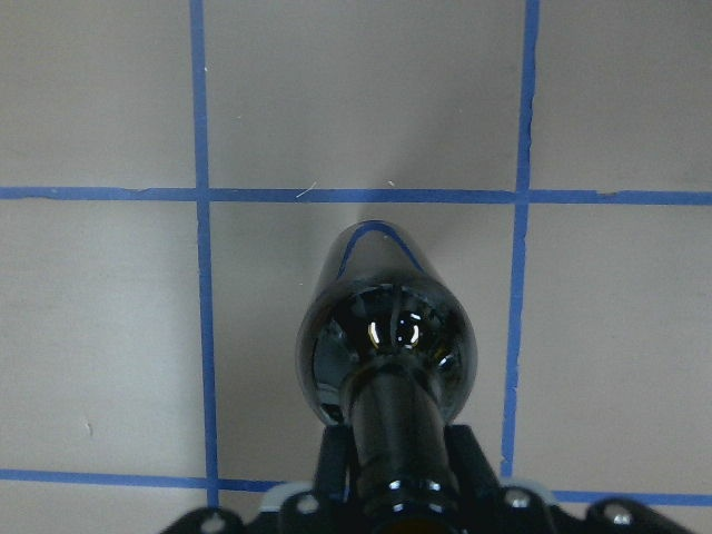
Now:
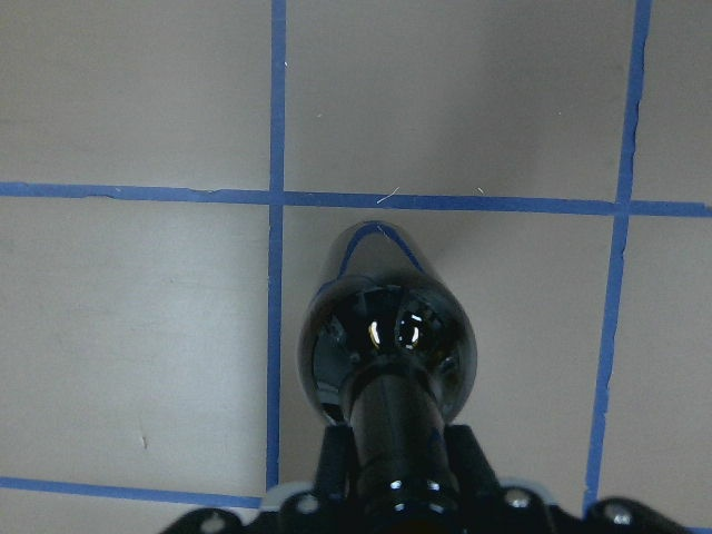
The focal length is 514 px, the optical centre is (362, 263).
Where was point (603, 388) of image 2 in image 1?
[512, 364]
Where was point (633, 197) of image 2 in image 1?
[531, 186]
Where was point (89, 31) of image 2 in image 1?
[20, 42]
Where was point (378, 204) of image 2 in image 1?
[298, 198]
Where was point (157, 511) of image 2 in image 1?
[105, 493]
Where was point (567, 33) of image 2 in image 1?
[465, 36]
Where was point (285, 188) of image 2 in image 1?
[210, 185]
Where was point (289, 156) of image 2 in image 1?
[213, 155]
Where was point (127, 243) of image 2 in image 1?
[64, 240]
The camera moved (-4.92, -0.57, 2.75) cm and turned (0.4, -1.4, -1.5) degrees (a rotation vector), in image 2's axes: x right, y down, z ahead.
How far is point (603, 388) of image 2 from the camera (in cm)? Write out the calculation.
Match in image 1: (512, 364)
Lens distortion: small
With the camera's turn undone = (512, 364) rotated by (-0.4, 1.4, 1.5) degrees = (523, 373)
Shift in x = 523 − 603 = -80 px
Pixels from centre = 523 − 362 = 161 px
Depth = (focal length × move right − pixels from centre × move ahead) ÷ shift = (514 × (-4.92) − 161 × 2.75) ÷ (-80) = (-2528.88 − 442.75) ÷ (-80) = -2971.63 ÷ (-80) = 37.1 cm
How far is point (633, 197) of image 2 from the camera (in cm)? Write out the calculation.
Match in image 1: (531, 186)
Lens distortion: small
With the camera's turn undone = (531, 186) rotated by (-0.4, 1.4, 1.5) degrees = (547, 194)
Shift in x = 547 − 633 = -86 px
Pixels from centre = 547 − 362 = 185 px
Depth = (focal length × move right − pixels from centre × move ahead) ÷ shift = (514 × (-4.92) − 185 × 2.75) ÷ (-86) = (-2528.88 − 508.75) ÷ (-86) = -3037.63 ÷ (-86) = 35.3 cm
